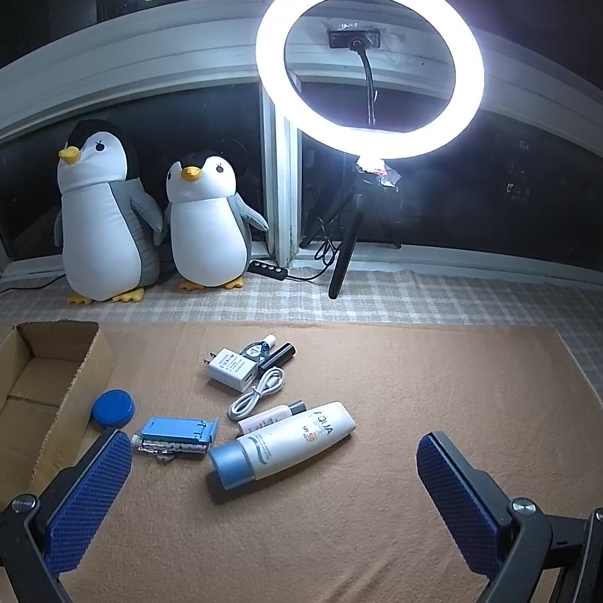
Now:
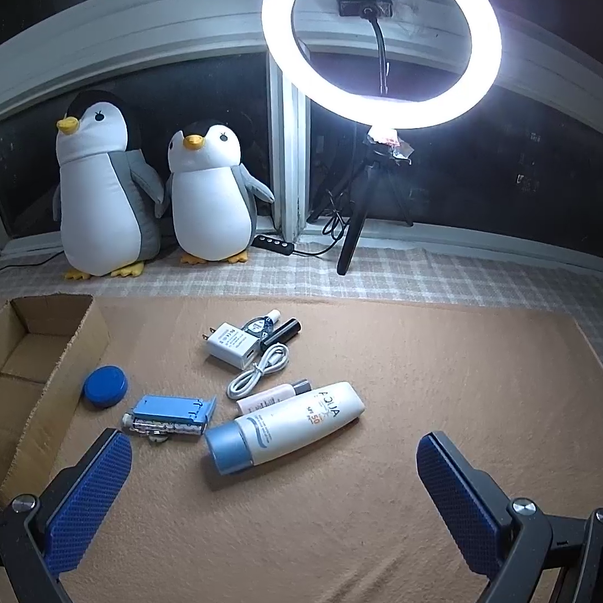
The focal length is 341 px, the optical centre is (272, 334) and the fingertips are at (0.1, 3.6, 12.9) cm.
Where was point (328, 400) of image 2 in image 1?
[322, 419]
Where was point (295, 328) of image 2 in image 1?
[290, 352]
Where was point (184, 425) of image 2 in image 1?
[190, 444]
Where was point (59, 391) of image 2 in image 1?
[70, 415]
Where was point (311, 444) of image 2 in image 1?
[307, 460]
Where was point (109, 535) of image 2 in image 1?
[122, 547]
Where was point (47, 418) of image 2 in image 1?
[60, 441]
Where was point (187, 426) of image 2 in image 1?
[193, 445]
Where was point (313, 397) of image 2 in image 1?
[308, 416]
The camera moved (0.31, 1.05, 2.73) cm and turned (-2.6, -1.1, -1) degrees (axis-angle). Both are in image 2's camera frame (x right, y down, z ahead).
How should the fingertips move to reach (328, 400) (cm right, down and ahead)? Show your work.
In image 1: (322, 419)
Lens distortion: small
Without the rotation = (322, 419) rotated by (2.6, 1.1, 1) degrees = (327, 404)
Shift in y = 404 - 400 = 4 px, too small to triangulate
Depth by eye ≈ 29.6 cm
Right of the camera ≈ 5.0 cm
Down from the camera ≈ 5.9 cm
Offset = (right, down, depth) - fingertips = (5.0, 5.9, 29.6) - (0.1, 3.6, 12.9) = (4.9, 2.3, 16.7) cm
Would the fingertips close on that exact spot? no
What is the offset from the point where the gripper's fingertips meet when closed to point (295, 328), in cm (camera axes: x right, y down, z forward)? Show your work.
In image 1: (290, 352)
Lens distortion: small
Without the rotation = (290, 352) rotated by (2.6, 1.1, 1) degrees = (296, 337)
Shift in y = 337 - 328 = 9 px, too small to triangulate
Depth by eye ≈ 38.4 cm
Right of the camera = (x - centre x) * depth / focal length = (295 - 272) * 38.4 / 341 = 2.6 cm
Down from the camera = (y - centre y) * depth / focal length = (328 - 334) * 38.4 / 341 = -0.7 cm
Offset = (right, down, depth) - fingertips = (2.6, -0.7, 38.4) - (0.1, 3.6, 12.9) = (2.5, -4.3, 25.5) cm
Would the fingertips close on that exact spot? no
